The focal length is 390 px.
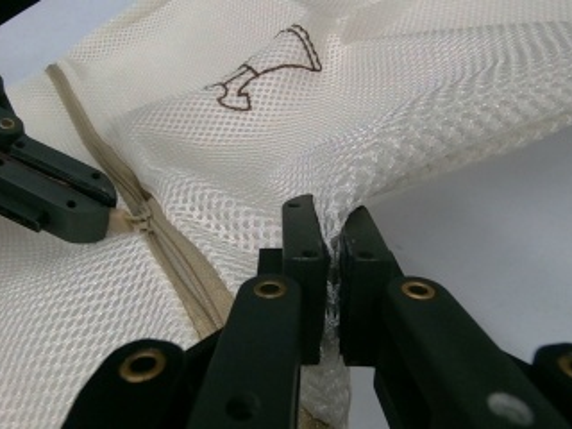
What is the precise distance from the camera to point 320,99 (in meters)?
0.23

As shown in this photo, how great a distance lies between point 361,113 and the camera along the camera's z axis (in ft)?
0.71

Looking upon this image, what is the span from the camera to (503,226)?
7.24 inches

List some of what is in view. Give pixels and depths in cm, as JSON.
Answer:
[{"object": "brown stitched motif", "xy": [267, 68], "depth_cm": 24.2}]

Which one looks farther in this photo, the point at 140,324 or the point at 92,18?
the point at 92,18

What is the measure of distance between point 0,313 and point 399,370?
0.18m

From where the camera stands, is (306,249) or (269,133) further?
(269,133)

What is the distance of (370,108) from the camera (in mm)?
215

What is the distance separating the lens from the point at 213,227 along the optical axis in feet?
0.52

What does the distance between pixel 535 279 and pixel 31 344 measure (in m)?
0.21

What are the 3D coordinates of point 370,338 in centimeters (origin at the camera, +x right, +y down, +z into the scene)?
(1.8, 2.6, 8.2)

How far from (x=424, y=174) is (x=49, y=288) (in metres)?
0.17

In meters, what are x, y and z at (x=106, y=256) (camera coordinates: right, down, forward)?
(-0.083, 0.019, 0.179)

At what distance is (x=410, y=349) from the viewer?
6.2 centimetres

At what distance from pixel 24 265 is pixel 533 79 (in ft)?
0.75

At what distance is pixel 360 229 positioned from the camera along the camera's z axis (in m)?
0.09

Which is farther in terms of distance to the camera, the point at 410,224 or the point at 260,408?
the point at 410,224

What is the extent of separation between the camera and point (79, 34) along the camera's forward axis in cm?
33.9
